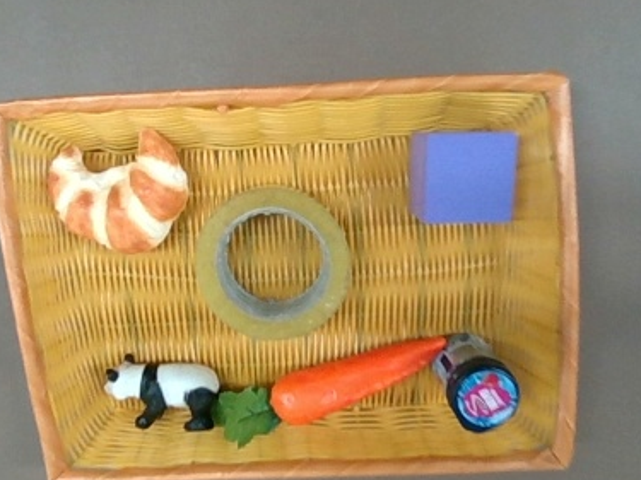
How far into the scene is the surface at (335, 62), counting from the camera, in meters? 0.51 meters.
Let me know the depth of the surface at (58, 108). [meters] Roughly 0.45 meters.
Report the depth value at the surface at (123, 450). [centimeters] The depth is 50 centimeters.
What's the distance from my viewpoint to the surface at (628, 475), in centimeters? Maybe 55 centimeters.
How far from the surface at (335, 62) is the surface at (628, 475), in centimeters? Approximately 42 centimeters.
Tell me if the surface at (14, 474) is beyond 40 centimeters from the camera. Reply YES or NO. YES.
